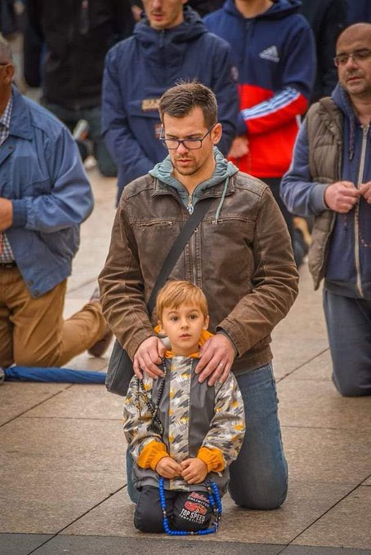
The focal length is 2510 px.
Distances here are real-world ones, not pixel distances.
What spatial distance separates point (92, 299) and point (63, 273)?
1675mm

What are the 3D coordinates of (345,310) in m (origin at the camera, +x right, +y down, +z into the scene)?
(0.86, 0.18, 13.55)

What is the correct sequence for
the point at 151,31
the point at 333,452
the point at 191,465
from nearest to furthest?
the point at 191,465
the point at 333,452
the point at 151,31

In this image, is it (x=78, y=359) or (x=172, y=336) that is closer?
(x=172, y=336)

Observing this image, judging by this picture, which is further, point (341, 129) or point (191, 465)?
point (341, 129)

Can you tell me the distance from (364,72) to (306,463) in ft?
7.88

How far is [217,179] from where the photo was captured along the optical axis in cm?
1020

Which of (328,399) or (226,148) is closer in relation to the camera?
(328,399)

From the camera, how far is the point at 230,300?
1022 cm

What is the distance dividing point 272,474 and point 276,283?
2.59ft

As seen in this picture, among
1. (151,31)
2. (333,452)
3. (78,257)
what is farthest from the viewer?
(78,257)

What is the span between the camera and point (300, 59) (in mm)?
16797

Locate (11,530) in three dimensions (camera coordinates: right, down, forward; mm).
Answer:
(-687, 996, 9883)

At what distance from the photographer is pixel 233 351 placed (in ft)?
32.1

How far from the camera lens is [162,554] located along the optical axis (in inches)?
367

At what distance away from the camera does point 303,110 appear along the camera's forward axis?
16.8 metres

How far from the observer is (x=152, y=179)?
1037 centimetres

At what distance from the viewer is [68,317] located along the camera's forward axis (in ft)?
54.2

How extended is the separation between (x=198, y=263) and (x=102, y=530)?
1156 mm

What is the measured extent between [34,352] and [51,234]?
71 cm

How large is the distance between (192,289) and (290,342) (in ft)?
19.9

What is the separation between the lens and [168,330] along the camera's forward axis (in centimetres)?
979

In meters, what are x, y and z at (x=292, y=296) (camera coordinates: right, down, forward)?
(0.44, 0.08, 10.27)
